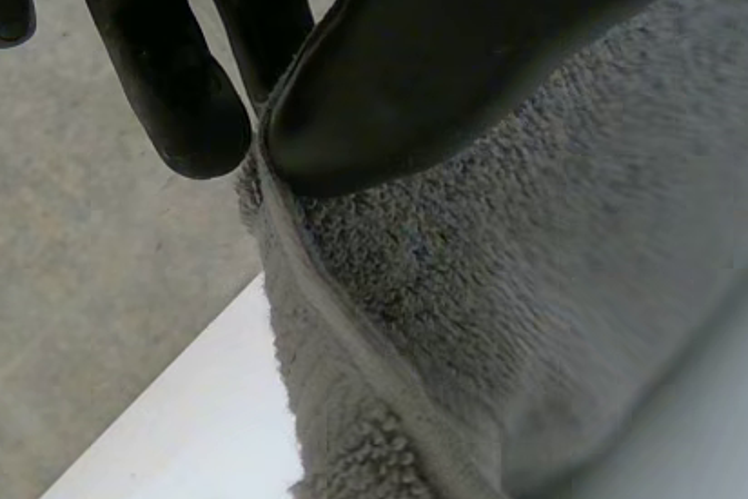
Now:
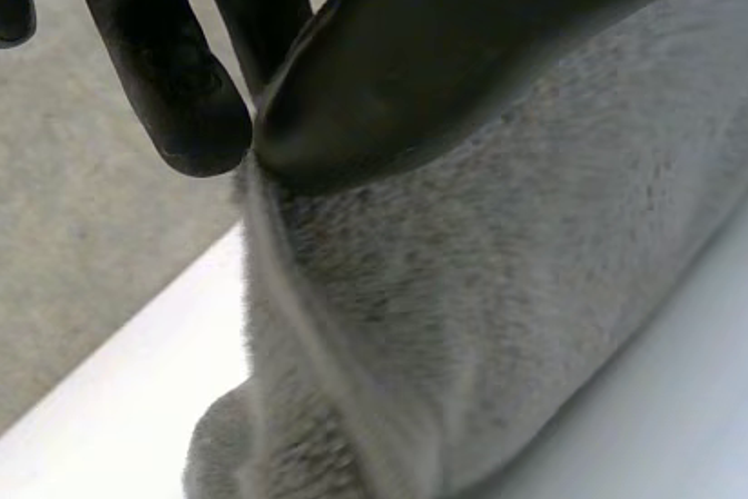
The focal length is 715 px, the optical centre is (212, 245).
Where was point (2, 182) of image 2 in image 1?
[80, 201]
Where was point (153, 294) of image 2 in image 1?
[229, 300]
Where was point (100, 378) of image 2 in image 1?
[186, 385]
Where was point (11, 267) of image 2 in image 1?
[93, 282]
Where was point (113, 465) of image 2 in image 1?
[209, 472]
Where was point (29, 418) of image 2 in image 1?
[119, 425]
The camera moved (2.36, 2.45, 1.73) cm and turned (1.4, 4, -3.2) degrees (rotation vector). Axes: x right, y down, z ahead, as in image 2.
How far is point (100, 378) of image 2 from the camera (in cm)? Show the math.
Same point in image 1: (186, 385)
Lens distortion: small
With the camera's turn undone = (186, 385) rotated by (-1.4, -4, 3.2) degrees = (127, 401)
Shift in x = 127 - 100 = 27 px
Pixels from centre = 127 - 212 = -85 px
Depth = (focal length * move right - pixels from centre * move ahead) / shift = (715 * 2.36 - (-85) * 1.73) / 27 = (1687.4 - (-147.05)) / 27 = 1834.45 / 27 = 67.9 cm
